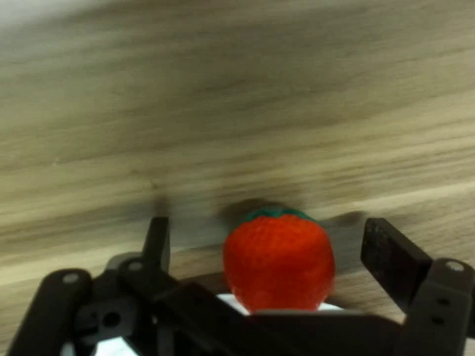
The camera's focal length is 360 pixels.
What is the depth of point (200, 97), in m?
0.139
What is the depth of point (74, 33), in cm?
12.6
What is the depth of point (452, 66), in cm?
13.6
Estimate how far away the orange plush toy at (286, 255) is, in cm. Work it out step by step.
Real size ≈ 4.4 cm
Edge pixels: (222, 257), (333, 254)
Size in the image = √((333 − 222)² + (257 − 254)²) = 111 px
Distance = focal length × real size / size in the image = 360 × 4.4 / 111 = 14.3 cm
